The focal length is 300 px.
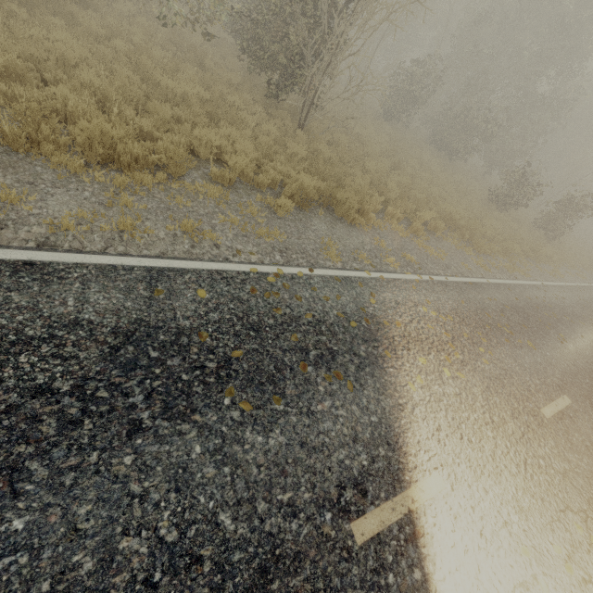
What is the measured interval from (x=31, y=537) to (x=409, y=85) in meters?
26.5

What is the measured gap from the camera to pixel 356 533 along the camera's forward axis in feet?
9.21

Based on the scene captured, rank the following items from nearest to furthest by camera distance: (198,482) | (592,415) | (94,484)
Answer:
(94,484) < (198,482) < (592,415)

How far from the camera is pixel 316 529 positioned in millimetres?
2682

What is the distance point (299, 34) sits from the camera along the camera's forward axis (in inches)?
407

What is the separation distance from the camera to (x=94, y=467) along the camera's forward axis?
7.55 ft

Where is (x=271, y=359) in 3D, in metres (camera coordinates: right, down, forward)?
(-0.31, 0.79, 3.73)

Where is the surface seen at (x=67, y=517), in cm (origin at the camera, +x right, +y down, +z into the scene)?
(-160, 154, 207)

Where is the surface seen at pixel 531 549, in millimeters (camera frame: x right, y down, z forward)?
(2813, 3035, 3551)

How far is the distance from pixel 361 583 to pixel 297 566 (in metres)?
0.62

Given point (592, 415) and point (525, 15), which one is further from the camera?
point (525, 15)

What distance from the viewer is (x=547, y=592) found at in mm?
3260

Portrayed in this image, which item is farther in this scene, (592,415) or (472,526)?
(592,415)

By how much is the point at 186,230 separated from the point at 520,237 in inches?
641

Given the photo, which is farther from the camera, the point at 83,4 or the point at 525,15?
the point at 525,15

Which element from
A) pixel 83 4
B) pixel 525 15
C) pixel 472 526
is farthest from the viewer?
pixel 525 15

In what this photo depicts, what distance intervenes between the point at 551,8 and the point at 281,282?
28789 millimetres

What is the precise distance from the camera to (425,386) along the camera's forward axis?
15.2 ft

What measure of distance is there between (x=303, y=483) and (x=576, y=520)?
170 inches

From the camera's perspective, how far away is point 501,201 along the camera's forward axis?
1825 centimetres

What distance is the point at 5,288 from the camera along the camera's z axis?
9.67 ft

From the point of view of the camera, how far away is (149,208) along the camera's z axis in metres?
4.93
